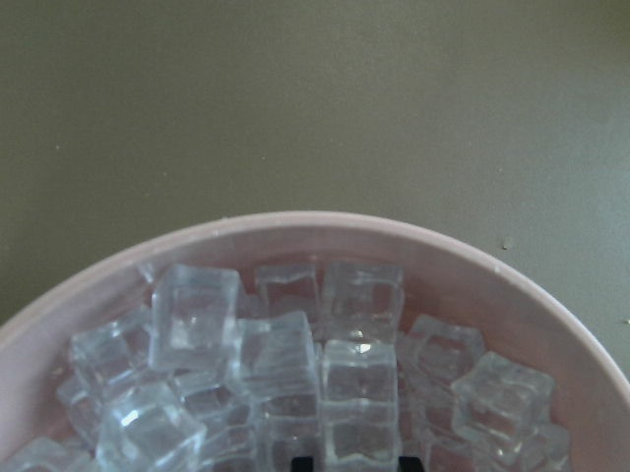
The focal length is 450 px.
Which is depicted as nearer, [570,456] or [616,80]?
[570,456]

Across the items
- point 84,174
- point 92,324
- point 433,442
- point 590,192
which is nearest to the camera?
point 92,324

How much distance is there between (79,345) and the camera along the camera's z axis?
0.131m

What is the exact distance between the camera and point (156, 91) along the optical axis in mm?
201

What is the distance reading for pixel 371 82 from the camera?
215mm

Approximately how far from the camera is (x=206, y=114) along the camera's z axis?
20.4 cm

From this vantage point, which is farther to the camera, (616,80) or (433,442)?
(616,80)

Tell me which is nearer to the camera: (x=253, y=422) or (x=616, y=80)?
(x=253, y=422)

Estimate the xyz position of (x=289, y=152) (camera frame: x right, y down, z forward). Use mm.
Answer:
(-12, -37, 208)

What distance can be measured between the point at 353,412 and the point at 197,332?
2.23 inches

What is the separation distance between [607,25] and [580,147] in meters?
0.067

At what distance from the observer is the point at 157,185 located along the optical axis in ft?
0.654

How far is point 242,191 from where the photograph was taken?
20.4cm

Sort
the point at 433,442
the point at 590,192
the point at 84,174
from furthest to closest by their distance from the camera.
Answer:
the point at 590,192 > the point at 84,174 > the point at 433,442

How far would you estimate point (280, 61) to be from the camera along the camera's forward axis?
20.9 centimetres

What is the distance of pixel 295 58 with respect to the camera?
210 mm

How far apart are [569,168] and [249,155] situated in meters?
0.159

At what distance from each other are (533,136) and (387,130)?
7.5 cm

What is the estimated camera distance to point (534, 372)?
0.142m

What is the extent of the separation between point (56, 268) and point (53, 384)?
0.236 feet

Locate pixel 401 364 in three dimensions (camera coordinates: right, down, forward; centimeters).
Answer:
(2.9, 4.5, 15.7)

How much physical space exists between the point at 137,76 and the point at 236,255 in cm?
11.4

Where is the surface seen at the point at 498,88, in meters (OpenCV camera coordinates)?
(0.090, -0.072, 0.225)
